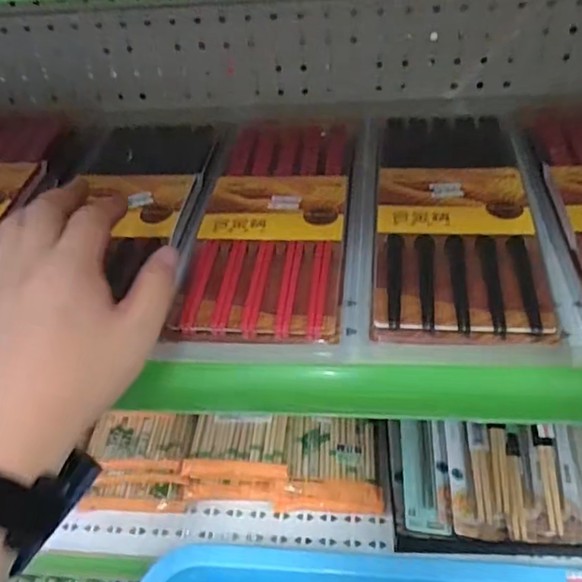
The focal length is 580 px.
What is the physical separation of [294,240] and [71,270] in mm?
155

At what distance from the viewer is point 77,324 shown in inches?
11.32

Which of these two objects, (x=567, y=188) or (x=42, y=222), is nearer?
(x=42, y=222)

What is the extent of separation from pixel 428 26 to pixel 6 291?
0.444m

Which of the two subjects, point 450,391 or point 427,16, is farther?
point 427,16

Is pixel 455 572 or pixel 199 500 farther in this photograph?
pixel 199 500

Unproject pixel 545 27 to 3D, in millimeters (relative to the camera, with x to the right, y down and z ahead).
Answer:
(235, -242, 533)

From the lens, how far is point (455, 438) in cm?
61.7

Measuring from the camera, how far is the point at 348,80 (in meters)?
0.583

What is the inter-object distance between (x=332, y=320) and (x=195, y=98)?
1.195ft

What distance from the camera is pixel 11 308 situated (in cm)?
29.8

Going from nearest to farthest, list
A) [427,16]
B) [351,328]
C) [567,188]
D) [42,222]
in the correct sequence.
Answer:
[42,222], [351,328], [567,188], [427,16]

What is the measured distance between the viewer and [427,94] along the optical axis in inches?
22.96

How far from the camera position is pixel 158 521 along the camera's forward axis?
2.007 ft

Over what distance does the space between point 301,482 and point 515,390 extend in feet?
1.075

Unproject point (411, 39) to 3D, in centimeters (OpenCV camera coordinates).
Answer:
(11.5, -24.0, 55.2)

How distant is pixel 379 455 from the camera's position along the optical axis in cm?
62.0

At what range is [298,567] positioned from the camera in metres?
0.578

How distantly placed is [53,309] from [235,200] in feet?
0.605

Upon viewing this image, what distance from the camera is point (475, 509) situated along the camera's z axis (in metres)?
0.563

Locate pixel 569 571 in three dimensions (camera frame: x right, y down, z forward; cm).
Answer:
(25.0, 25.2, 52.0)

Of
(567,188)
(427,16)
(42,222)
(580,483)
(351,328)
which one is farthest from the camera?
(580,483)

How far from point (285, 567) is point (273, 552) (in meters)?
0.018
